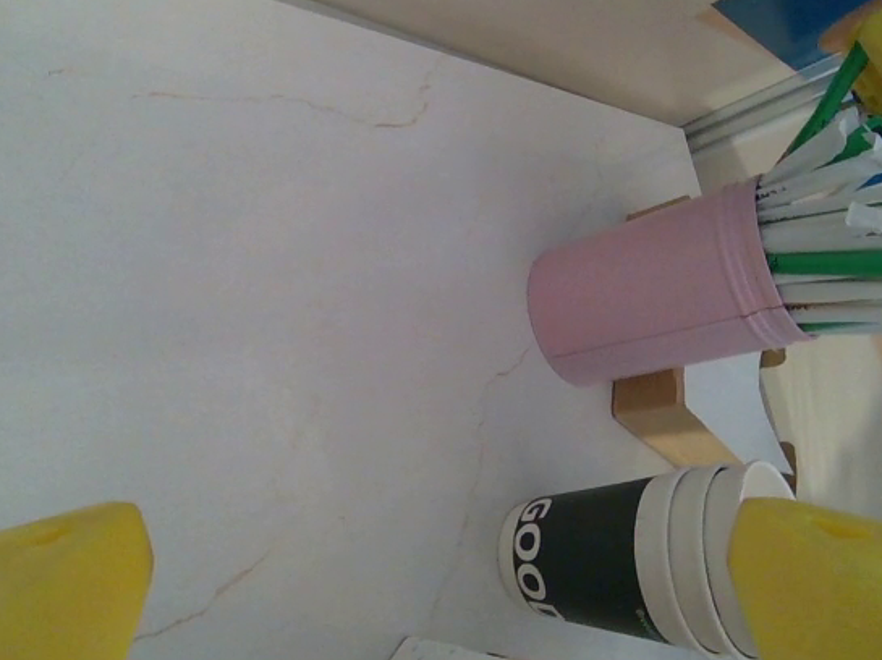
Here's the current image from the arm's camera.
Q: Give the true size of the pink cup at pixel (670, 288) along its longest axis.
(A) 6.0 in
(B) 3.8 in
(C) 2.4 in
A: A
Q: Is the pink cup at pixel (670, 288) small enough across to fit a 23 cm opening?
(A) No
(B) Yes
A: B
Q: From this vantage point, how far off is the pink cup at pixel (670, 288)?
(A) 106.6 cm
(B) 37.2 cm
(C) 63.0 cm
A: B
